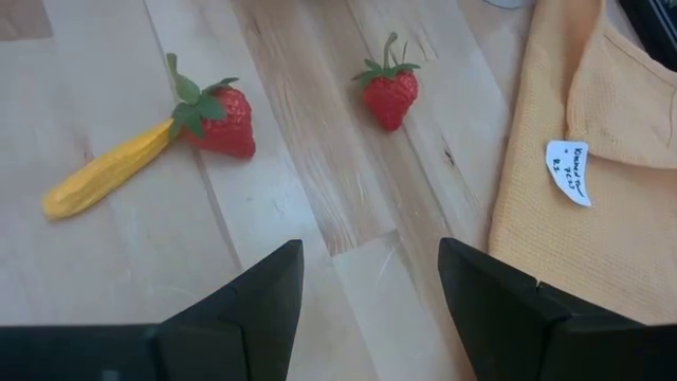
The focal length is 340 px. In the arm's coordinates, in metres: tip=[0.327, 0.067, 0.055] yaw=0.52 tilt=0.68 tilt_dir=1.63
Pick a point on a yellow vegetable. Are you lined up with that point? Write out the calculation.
Yellow vegetable: at (111, 168)
Where the gripper would land if lowered straight down: (312, 260)
Gap right in the image ≈ -0.093 m
Gap up in the image ≈ 0.037 m
Image right, in the arm's axes = (cos(yaw), sin(yaw)) = (cos(0.52), sin(0.52)) = (0.868, 0.497)
Image up, in the arm's axes = (-sin(yaw), cos(yaw)) = (-0.497, 0.868)
Move = gap right · image right + gap up · image up = -0.093 · (0.868, 0.497) + 0.037 · (-0.497, 0.868) = (-0.099, -0.014) m
Goal = tip + move = (0.327, 0.067) + (-0.099, -0.014) = (0.228, 0.053) m
Length of the move = √((-0.099)² + (-0.014)²) = 0.100 m
Lined up (within 0.02 m)? 0.100 ≥ 0.02, so no
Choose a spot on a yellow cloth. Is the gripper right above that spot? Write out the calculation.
Yellow cloth: at (598, 250)
Where the gripper would land if lowered straight down: (312, 260)
Gap right in the image ≈ 0.203 m
Gap up in the image ≈ 0.009 m
Image right, in the arm's axes = (cos(yaw), sin(yaw)) = (cos(0.52), sin(0.52)) = (0.868, 0.497)
Image up, in the arm's axes = (-sin(yaw), cos(yaw)) = (-0.497, 0.868)
Move = gap right · image right + gap up · image up = 0.203 · (0.868, 0.497) + 0.009 · (-0.497, 0.868) = (0.172, 0.109) m
Goal = tip + move = (0.327, 0.067) + (0.172, 0.109) = (0.499, 0.176) m
Length of the move = √(0.172² + 0.109²) = 0.204 m
Lined up (within 0.02 m)? 0.204 ≥ 0.02, so no
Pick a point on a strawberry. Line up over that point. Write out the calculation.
Strawberry: at (213, 114)
Where the gripper would land if lowered straight down: (312, 260)
Gap right in the image ≈ -0.053 m
Gap up in the image ≈ 0.060 m
Image right, in the arm's axes = (cos(yaw), sin(yaw)) = (cos(0.52), sin(0.52)) = (0.868, 0.497)
Image up, in the arm's axes = (-sin(yaw), cos(yaw)) = (-0.497, 0.868)
Move = gap right · image right + gap up · image up = -0.053 · (0.868, 0.497) + 0.060 · (-0.497, 0.868) = (-0.076, 0.026) m
Goal = tip + move = (0.327, 0.067) + (-0.076, 0.026) = (0.251, 0.093) m
Length of the move = √((-0.076)² + 0.026²) = 0.080 m
Already lined up (within 0.02 m)? 0.080 ≥ 0.02, so no
